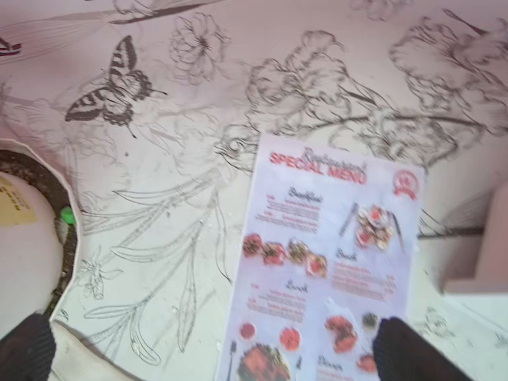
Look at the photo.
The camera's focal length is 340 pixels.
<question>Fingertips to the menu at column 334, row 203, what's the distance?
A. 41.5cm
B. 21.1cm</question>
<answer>B.</answer>
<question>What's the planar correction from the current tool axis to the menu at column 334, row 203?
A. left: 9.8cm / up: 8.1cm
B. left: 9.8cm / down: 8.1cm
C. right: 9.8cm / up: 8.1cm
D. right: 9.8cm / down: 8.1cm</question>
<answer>D.</answer>
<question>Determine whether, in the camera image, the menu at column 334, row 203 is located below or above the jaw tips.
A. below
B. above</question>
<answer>B.</answer>
